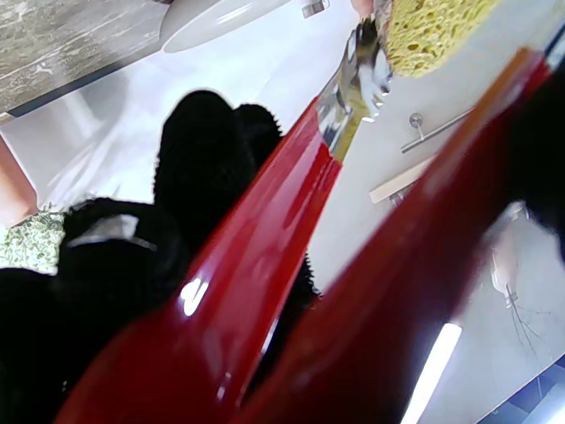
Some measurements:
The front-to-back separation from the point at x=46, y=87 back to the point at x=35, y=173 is 0.120 metres.
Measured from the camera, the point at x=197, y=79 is 0.688 metres away.
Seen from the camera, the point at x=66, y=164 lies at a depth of 0.604 metres.
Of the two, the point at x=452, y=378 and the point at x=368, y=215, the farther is the point at x=452, y=378.
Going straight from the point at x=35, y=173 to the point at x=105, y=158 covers 0.118 metres.
